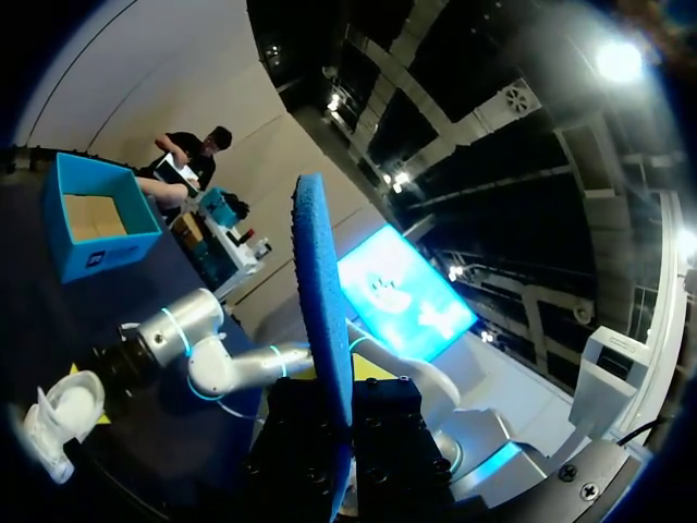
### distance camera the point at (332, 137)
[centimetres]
601.6 centimetres

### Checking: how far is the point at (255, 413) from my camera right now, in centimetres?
62.0 centimetres

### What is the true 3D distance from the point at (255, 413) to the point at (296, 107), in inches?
273.2 inches

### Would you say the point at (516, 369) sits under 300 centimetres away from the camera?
yes

